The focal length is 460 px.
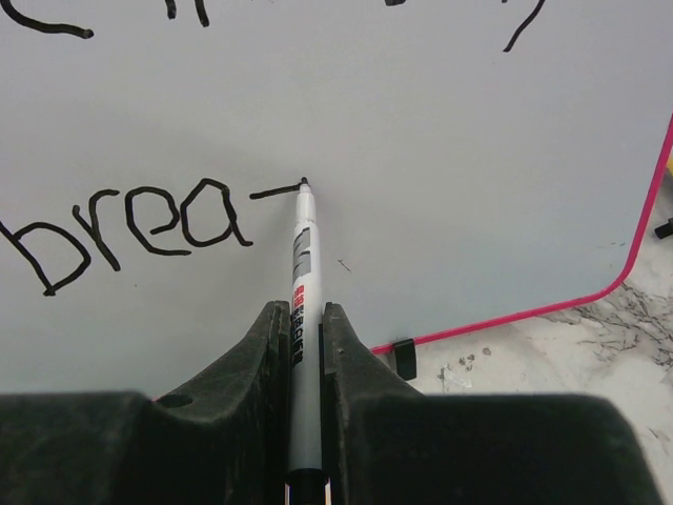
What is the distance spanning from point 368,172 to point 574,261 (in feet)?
0.473

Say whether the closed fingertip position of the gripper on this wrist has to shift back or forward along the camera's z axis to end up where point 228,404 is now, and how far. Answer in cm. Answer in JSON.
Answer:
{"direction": "back", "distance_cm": 8.0}

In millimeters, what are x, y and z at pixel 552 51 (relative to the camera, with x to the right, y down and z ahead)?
(92, -86, 196)

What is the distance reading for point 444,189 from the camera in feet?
0.734

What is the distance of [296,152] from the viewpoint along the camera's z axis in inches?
7.78

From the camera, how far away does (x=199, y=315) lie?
9.24 inches

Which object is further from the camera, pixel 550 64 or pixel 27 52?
pixel 550 64

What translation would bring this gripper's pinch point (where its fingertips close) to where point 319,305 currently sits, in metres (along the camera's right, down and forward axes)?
(0.003, -0.003, -0.007)

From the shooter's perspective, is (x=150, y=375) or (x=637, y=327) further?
(x=637, y=327)

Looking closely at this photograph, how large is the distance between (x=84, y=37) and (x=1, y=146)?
56 mm

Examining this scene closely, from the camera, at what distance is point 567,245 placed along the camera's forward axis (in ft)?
0.855

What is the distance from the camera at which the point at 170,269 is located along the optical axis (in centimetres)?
21.7

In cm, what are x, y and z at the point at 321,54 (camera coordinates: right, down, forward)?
(-0.6, -7.7, 17.7)

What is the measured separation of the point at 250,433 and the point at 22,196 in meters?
0.176

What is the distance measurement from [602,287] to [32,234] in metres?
0.314

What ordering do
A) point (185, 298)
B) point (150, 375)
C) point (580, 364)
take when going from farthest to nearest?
point (580, 364) > point (150, 375) > point (185, 298)

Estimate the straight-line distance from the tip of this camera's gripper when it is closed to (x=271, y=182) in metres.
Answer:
0.077

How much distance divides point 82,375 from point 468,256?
21.8 centimetres

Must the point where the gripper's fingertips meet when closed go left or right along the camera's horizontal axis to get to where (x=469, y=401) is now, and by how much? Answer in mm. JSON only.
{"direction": "right", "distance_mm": 19}

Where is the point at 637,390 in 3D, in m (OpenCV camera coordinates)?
(0.204, 0.094, 0.310)

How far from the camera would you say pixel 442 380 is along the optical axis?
0.990 ft

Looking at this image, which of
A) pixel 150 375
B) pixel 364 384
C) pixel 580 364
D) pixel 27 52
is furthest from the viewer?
pixel 580 364

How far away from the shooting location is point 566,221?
0.251m

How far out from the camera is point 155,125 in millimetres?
179

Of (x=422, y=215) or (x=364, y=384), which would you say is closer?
(x=364, y=384)

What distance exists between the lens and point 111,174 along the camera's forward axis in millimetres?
187
